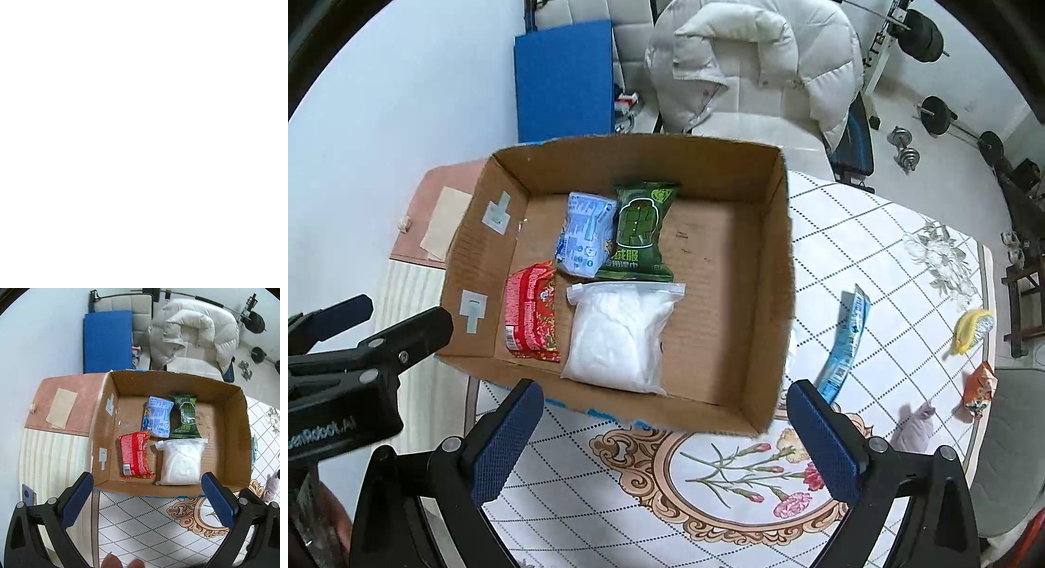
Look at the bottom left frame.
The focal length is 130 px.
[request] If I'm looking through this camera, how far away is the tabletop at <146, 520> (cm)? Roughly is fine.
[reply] Approximately 29 centimeters
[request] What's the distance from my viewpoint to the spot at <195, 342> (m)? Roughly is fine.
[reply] Approximately 0.66 meters
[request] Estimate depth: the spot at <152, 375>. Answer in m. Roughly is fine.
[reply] Approximately 0.28 meters
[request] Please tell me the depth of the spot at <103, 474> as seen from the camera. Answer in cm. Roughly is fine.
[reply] Approximately 28 centimeters
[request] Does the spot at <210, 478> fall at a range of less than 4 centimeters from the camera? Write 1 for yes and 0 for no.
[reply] 0
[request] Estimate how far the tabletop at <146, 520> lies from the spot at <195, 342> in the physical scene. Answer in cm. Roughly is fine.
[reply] Approximately 95 centimeters
